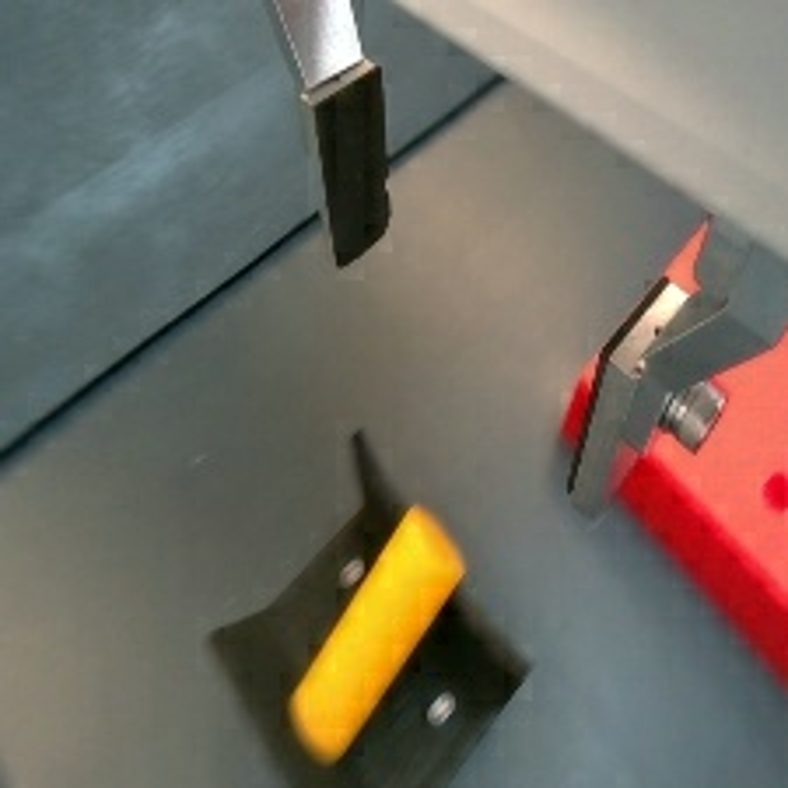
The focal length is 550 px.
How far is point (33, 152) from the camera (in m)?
0.328
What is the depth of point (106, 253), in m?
0.351
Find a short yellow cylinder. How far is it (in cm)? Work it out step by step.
Position in the image: (418, 569)
Edges: (345, 617), (403, 656)
Apparent span = sqrt((403 - 345)^2 + (656 - 617)^2) = 70 px
Actual span: about 3.2 cm
Distance from the camera = focal length * actual span / apparent span = 550 * 3.2 / 70 = 25.1 cm
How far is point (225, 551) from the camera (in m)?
0.327
